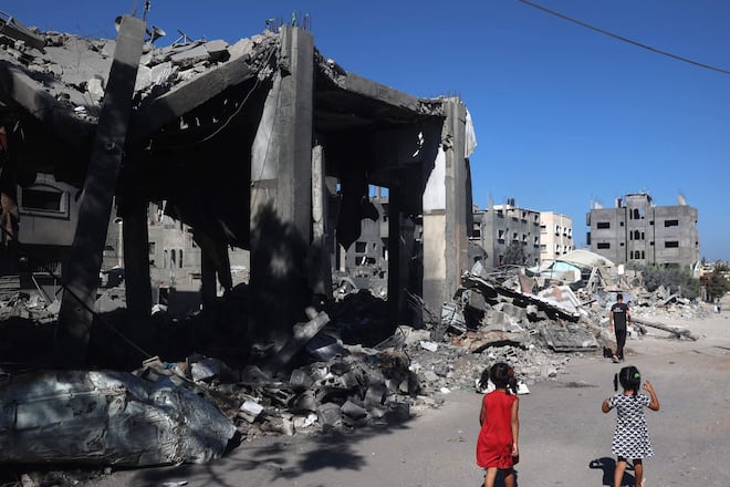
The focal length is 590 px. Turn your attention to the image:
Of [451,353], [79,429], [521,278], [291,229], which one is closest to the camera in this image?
[79,429]

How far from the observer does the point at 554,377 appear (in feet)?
36.1

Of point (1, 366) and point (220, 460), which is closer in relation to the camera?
point (220, 460)

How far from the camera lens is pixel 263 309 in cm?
1037

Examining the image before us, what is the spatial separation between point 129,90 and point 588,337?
1137 centimetres

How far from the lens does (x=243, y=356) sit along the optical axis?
11.0 metres

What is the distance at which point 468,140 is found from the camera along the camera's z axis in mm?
15938

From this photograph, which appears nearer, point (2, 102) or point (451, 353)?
point (2, 102)

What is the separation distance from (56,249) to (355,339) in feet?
73.0

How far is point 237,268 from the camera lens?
40.1m

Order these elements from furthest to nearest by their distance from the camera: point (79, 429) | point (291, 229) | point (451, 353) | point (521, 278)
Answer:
point (521, 278), point (451, 353), point (291, 229), point (79, 429)

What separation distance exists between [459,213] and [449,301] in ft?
7.68

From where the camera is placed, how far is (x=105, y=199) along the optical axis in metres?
8.65

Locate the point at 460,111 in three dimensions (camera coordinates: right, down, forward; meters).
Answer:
(2.50, -3.45, 15.57)

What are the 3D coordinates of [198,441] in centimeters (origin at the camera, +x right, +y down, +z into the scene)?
(-163, 194, 580)

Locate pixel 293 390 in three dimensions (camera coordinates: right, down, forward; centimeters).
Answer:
(-103, 212, 856)

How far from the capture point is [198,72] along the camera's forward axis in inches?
423

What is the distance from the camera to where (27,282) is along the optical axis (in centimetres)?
2876

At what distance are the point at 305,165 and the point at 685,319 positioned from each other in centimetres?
2222

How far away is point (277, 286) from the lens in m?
10.3

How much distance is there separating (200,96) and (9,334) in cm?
734

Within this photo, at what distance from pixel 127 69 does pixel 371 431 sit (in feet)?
20.8
